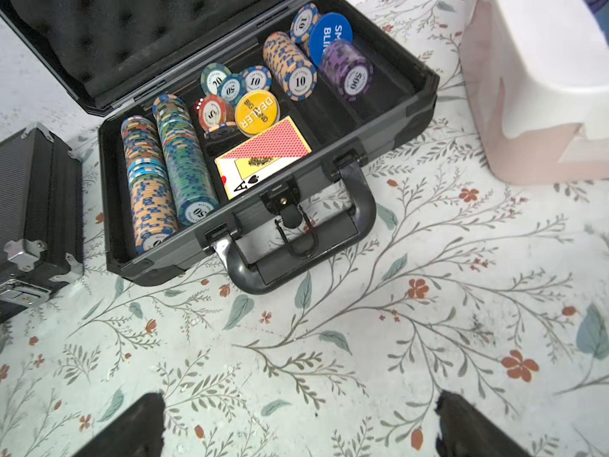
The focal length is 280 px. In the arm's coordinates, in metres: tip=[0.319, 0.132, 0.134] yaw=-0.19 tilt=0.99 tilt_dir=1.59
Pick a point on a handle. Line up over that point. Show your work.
Handle: at (258, 276)
Where the gripper would land: (354, 413)
Offset right in the image: about -0.070 m
Offset up in the image: about 0.093 m
Image right, in the arm's axes = (cos(yaw), sin(yaw)) = (cos(-0.19), sin(-0.19)) = (0.982, -0.189)
Image up, in the arm's axes = (-sin(yaw), cos(yaw)) = (0.189, 0.982)
Move = offset right * image right + offset up * image up = -0.070 * (0.982, -0.189) + 0.093 * (0.189, 0.982) = (-0.051, 0.105) m
Goal = tip + move = (0.319, 0.132) + (-0.051, 0.105) = (0.268, 0.237) m
Length of the move = sqrt((-0.051)^2 + 0.105^2) = 0.117 m
Already lined up (within 0.02 m)? 0.117 >= 0.02, so no
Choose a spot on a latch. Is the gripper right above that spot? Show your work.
Latch: at (18, 292)
Where the gripper would land: (354, 413)
Offset right in the image: about -0.323 m
Offset up in the image: about 0.095 m
Image right, in the arm's axes = (cos(yaw), sin(yaw)) = (cos(-0.19), sin(-0.19)) = (0.982, -0.189)
Image up, in the arm's axes = (-sin(yaw), cos(yaw)) = (0.189, 0.982)
Move = offset right * image right + offset up * image up = -0.323 * (0.982, -0.189) + 0.095 * (0.189, 0.982) = (-0.299, 0.154) m
Goal = tip + move = (0.319, 0.132) + (-0.299, 0.154) = (0.020, 0.286) m
Length of the move = sqrt((-0.299)^2 + 0.154^2) = 0.336 m
Lined up (within 0.02 m)? 0.336 >= 0.02, so no
